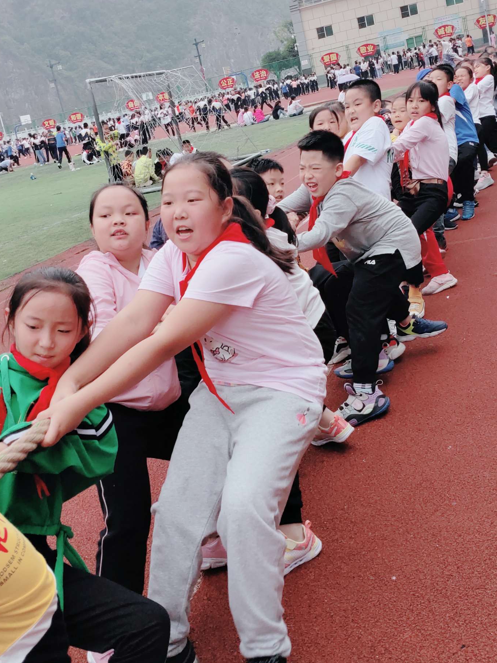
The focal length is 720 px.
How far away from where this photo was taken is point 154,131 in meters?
26.5

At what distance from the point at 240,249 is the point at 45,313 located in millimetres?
695

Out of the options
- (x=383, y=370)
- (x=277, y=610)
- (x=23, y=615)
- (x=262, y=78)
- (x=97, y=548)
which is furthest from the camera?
(x=262, y=78)

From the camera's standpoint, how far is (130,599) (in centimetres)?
211

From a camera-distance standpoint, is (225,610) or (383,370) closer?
(225,610)

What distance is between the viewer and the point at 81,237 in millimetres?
13881

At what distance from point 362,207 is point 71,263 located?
8.15 meters

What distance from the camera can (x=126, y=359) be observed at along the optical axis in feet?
7.63

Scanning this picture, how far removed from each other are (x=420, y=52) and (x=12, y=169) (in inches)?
1034

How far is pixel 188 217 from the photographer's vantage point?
249cm

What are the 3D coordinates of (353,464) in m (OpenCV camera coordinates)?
(0.57, 0.71, 3.91)

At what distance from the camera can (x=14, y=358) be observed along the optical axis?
2.26m

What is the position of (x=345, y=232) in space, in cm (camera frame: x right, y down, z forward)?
(60, -61, 437)

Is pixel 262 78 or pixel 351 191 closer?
pixel 351 191

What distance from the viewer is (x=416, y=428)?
4.08 metres

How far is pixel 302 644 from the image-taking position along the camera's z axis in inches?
108

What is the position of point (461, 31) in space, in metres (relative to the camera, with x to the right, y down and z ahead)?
(16.04, -22.58, 52.13)

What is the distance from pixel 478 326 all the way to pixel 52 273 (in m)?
3.71

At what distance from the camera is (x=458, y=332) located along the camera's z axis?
5.22 m

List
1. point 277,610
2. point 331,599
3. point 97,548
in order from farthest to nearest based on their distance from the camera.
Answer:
point 97,548 → point 331,599 → point 277,610

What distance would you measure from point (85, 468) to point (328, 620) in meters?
1.28

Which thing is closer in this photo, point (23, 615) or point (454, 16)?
point (23, 615)

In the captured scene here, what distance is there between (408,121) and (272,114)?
30.5 metres
